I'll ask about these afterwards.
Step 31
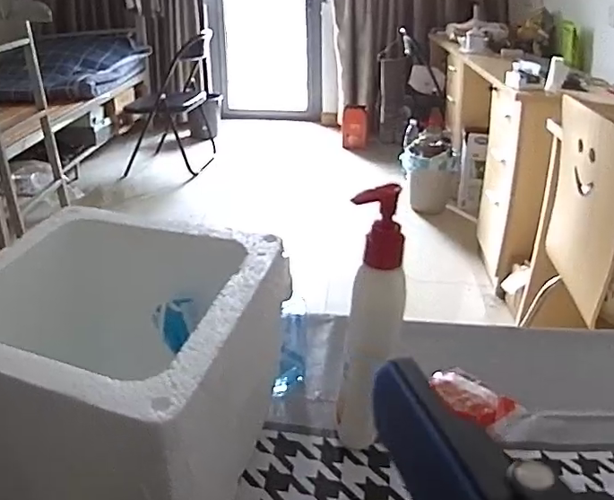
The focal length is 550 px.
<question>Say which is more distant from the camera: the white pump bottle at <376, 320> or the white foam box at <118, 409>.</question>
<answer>the white pump bottle</answer>
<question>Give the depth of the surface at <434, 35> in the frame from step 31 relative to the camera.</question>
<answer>roughly 3.2 m</answer>
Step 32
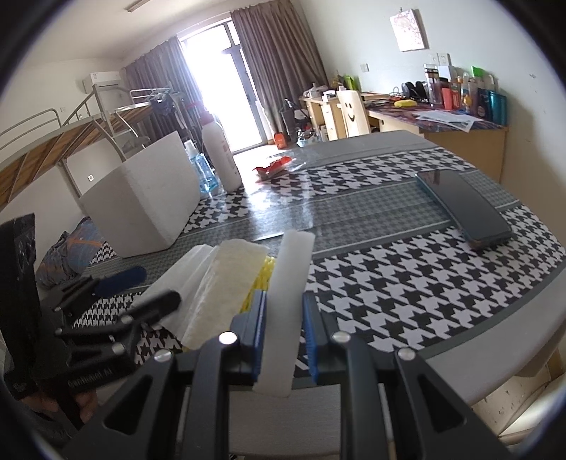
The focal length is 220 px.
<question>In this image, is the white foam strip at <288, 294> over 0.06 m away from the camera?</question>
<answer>yes</answer>
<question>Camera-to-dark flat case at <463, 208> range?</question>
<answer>roughly 0.2 m</answer>
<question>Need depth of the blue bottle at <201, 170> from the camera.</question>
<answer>roughly 0.4 m</answer>
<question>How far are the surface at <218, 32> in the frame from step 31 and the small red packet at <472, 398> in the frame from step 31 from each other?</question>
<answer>roughly 3.7 m</answer>
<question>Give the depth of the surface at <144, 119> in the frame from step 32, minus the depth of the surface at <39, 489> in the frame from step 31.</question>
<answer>2.7 m</answer>
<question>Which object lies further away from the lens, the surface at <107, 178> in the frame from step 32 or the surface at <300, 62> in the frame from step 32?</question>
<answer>the surface at <300, 62> in the frame from step 32</answer>
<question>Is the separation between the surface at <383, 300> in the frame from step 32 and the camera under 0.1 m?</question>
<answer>no</answer>
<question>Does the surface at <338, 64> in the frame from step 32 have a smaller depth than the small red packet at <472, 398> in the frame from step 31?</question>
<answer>no</answer>
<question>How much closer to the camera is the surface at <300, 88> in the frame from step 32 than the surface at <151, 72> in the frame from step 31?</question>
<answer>0.6 m</answer>
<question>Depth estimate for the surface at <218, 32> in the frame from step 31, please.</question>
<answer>roughly 3.6 m</answer>
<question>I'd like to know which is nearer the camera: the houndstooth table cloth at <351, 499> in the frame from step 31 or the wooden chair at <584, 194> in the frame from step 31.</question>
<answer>the houndstooth table cloth</answer>
